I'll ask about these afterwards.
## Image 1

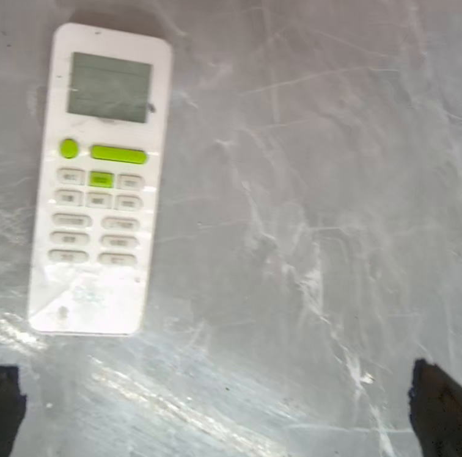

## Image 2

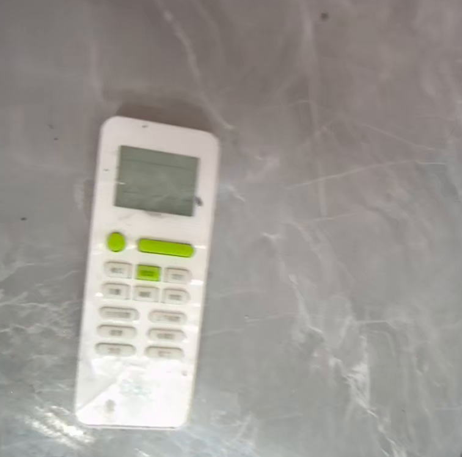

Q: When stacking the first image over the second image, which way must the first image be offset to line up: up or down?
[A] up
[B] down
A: B
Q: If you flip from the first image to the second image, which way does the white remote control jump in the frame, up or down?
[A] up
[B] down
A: B
